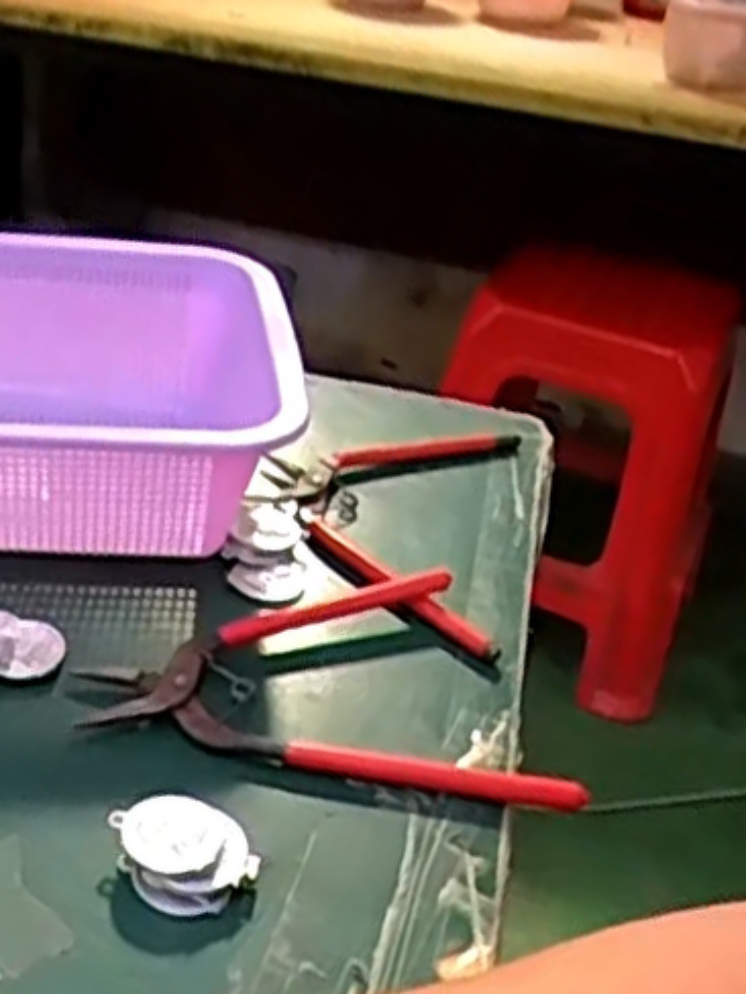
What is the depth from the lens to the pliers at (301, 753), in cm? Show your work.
Opposite edges: (87, 716), (588, 799)
Physical size across the view ≈ 18.1 cm
Apparent size = √((588 − 87)² + (799 − 716)²) = 508 px
Focal length ≈ 1250 px
Distance from the camera = focal length × physical size / apparent size = 1250 × 18.1 / 508 = 44.5 cm
